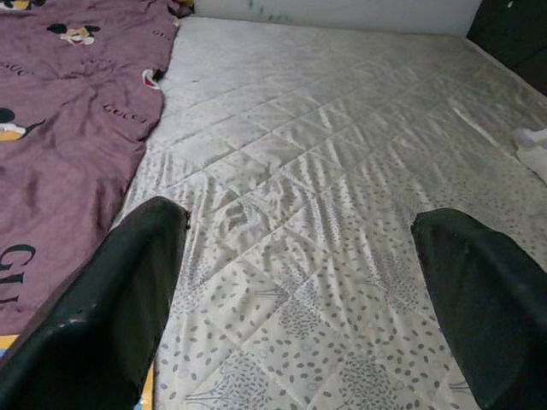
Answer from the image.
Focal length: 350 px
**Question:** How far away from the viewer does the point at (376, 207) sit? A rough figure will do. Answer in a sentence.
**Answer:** The image puts the point at (376, 207) at a depth of 617 mm.

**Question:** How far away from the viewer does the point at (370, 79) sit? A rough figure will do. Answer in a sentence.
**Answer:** The image puts the point at (370, 79) at a depth of 1006 mm.

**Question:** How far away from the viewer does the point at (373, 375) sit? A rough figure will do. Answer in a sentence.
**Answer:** The image puts the point at (373, 375) at a depth of 409 mm.

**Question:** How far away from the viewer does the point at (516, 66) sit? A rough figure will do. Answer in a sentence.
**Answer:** The image puts the point at (516, 66) at a depth of 1138 mm.

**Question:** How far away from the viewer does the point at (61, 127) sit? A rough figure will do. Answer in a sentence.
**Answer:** The image puts the point at (61, 127) at a depth of 662 mm.

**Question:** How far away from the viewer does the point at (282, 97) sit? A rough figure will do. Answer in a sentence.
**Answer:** The image puts the point at (282, 97) at a depth of 874 mm.

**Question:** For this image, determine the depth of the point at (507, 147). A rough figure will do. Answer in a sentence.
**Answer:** The point at (507, 147) lies at roughly 825 mm from the camera.

